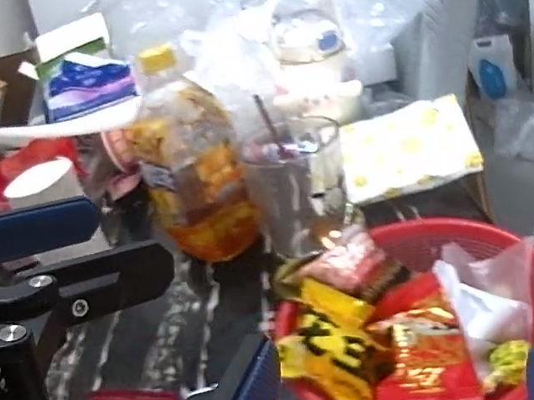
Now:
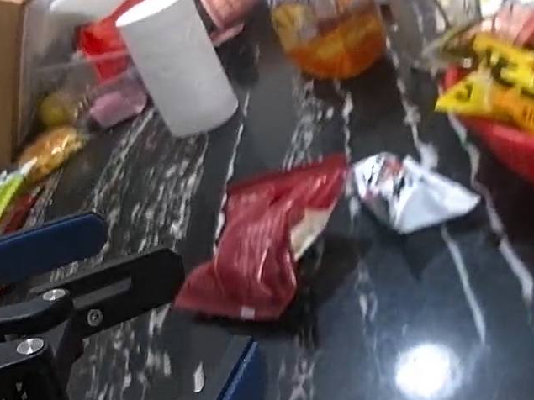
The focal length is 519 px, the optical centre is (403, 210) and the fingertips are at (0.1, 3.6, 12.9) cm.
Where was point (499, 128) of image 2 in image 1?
[310, 393]
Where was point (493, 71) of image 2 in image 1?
[304, 337]
